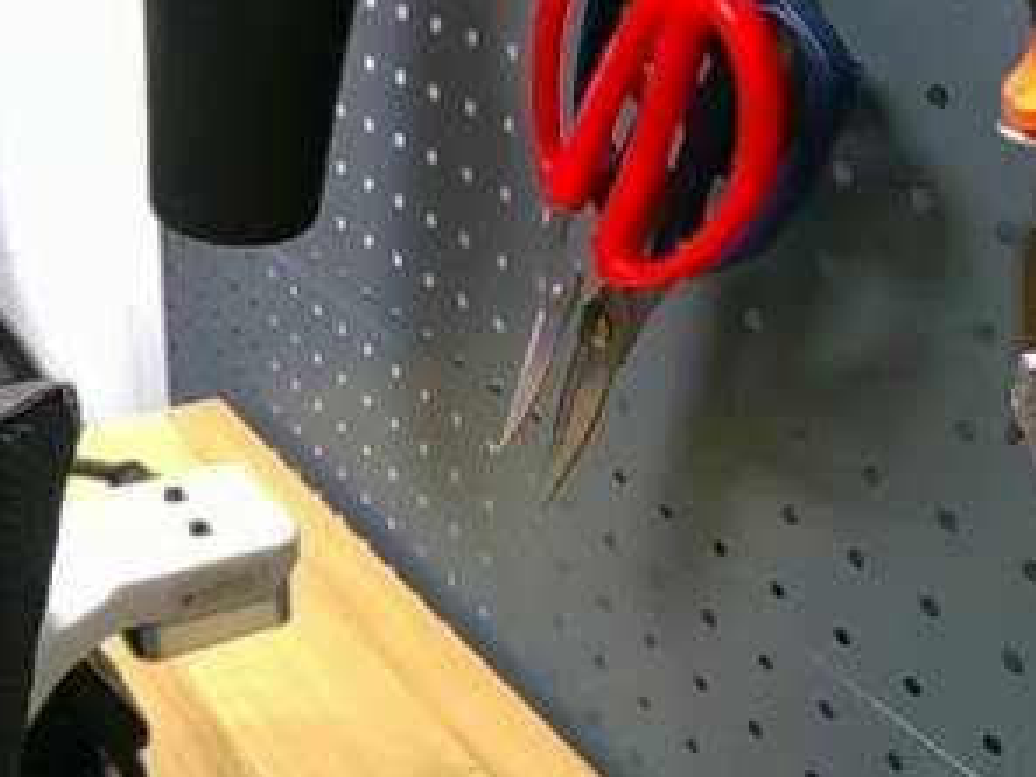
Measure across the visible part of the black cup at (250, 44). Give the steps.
Physical size ≈ 6.6 cm
Edge pixels: (147, 50), (346, 39)
Apparent size = sqrt((346 - 147)^2 + (50 - 39)^2) = 199 px
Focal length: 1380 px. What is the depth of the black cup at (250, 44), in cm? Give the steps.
Depth = focal length * physical size / apparent size = 1380 * 6.6 / 199 = 45.8 cm
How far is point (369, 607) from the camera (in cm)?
56.5
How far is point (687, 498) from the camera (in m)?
0.43
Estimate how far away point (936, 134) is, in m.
0.31
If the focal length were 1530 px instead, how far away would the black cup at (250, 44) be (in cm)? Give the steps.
Depth = focal length * physical size / apparent size = 1530 * 6.6 / 199 = 50.7 cm
